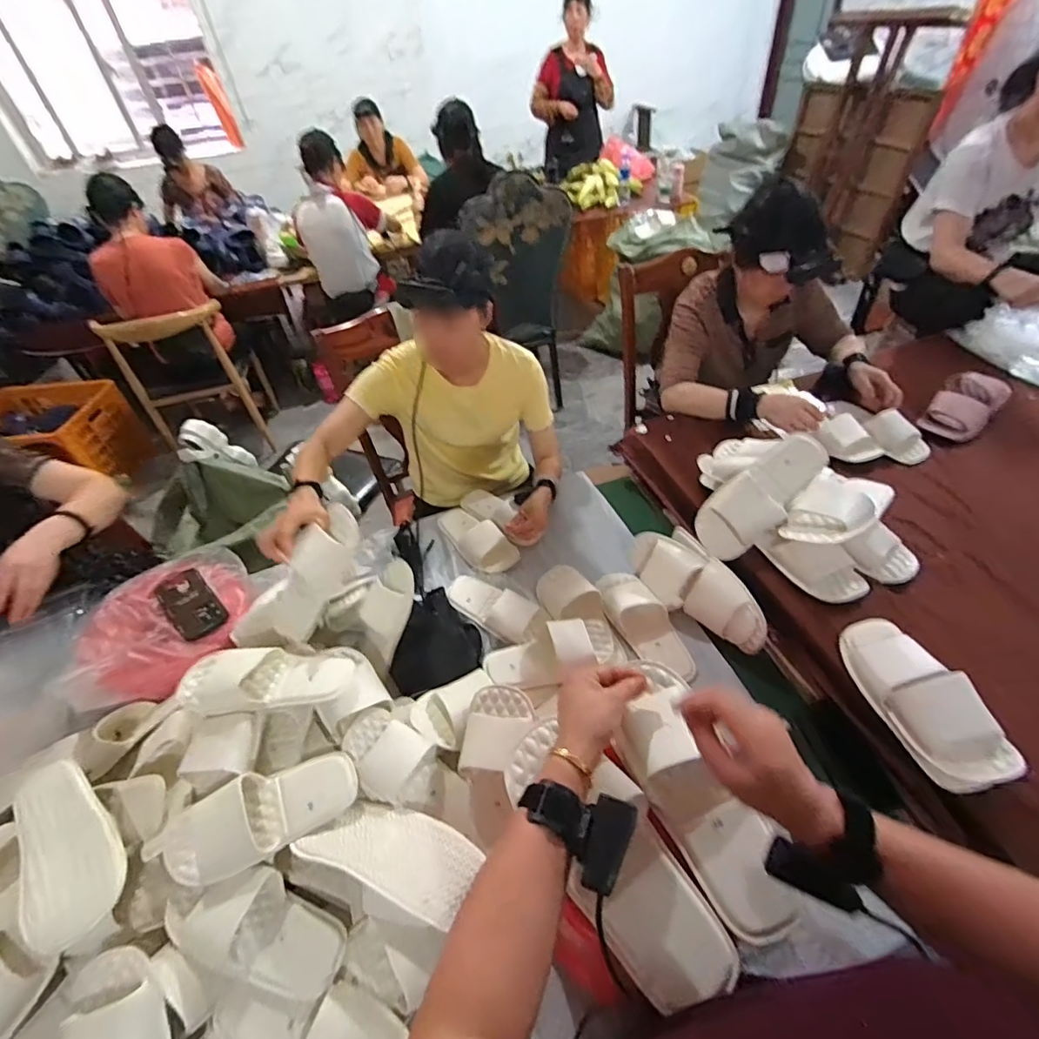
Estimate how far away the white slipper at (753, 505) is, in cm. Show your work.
Edges: (702, 544), (824, 449)
Real span across the line of sight ~ 28.5 cm
Apparent span = sqrt((824 - 702)**2 + (544 - 449)**2) = 155 px
Focal length ~ 500 px
Depth = focal length * real span / apparent span = 500 * 28.5 / 155 = 91.9 cm
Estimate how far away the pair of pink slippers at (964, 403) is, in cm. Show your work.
Edges: (990, 375), (937, 438)
Real span across the line of sight ~ 18.9 cm
Apparent span = sqrt((990 - 937)**2 + (438 - 375)**2) = 82 px
Depth = focal length * real span / apparent span = 500 * 18.9 / 82 = 115.2 cm
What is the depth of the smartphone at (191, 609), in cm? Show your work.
Edges: (168, 577), (212, 634)
Real span across the line of sight ~ 13.6 cm
Apparent span = sqrt((212 - 168)**2 + (634 - 577)**2) = 72 px
Depth = focal length * real span / apparent span = 500 * 13.6 / 72 = 94.4 cm
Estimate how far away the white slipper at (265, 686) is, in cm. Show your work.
Edges: (178, 687), (355, 670)
Real span across the line of sight ~ 26.1 cm
Apparent span = sqrt((355 - 178)**2 + (687 - 670)**2) = 178 px
Depth = focal length * real span / apparent span = 500 * 26.1 / 178 = 73.3 cm
